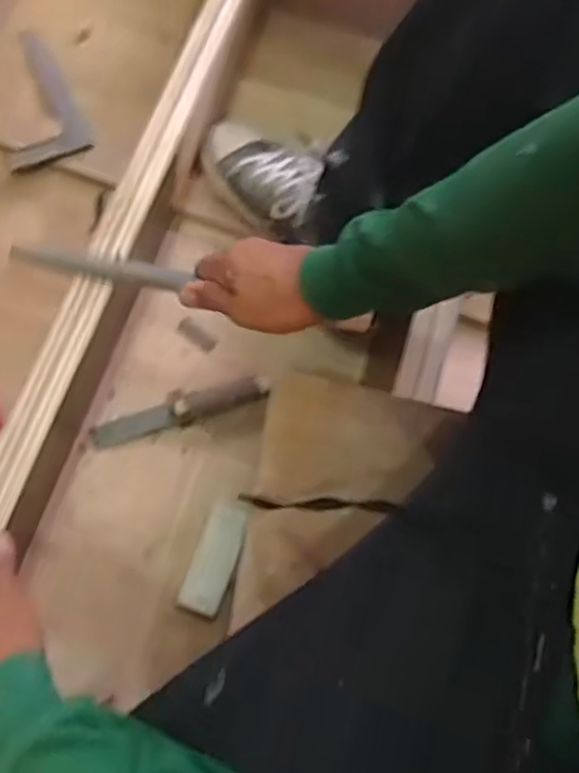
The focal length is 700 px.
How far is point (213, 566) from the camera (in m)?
0.685
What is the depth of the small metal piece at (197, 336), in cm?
77.2
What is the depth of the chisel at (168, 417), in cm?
73.0
